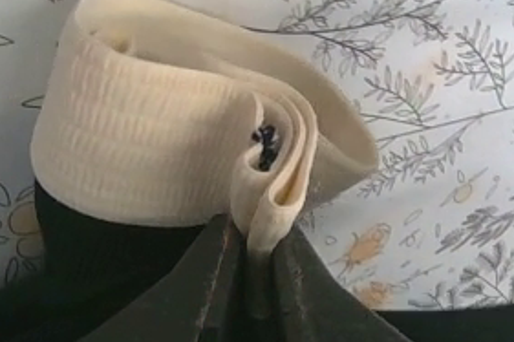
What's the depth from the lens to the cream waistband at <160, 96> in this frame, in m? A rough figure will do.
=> 0.14
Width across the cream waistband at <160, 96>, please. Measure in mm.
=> 47
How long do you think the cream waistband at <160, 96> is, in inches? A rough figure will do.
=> 3
